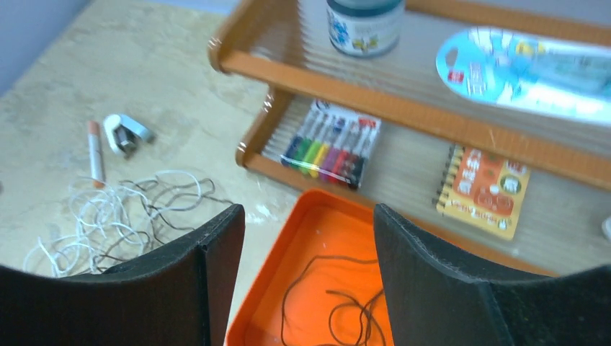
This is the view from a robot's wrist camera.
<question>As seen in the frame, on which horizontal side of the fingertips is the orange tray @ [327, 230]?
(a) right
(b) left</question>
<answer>(a)</answer>
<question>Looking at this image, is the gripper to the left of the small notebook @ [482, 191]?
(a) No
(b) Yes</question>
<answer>(b)</answer>
